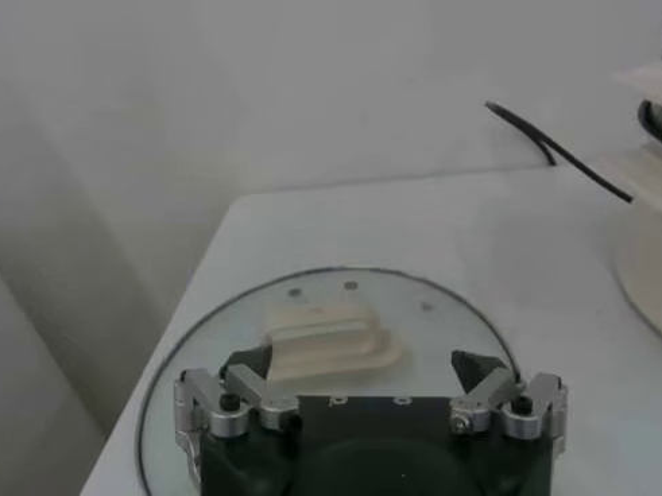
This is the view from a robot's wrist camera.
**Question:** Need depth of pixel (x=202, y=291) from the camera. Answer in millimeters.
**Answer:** 455 mm

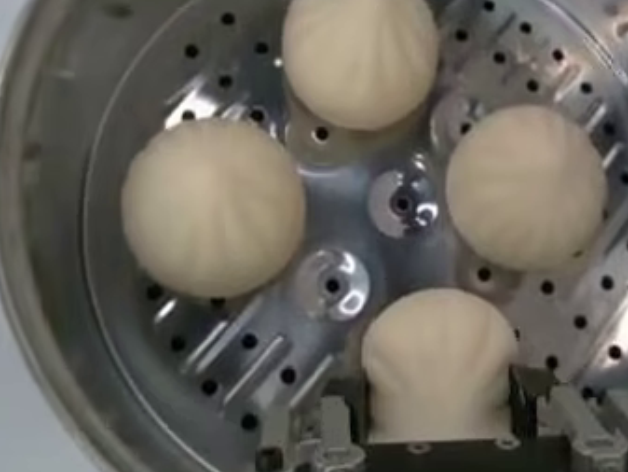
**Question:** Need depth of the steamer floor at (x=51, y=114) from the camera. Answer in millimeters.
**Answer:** 250 mm

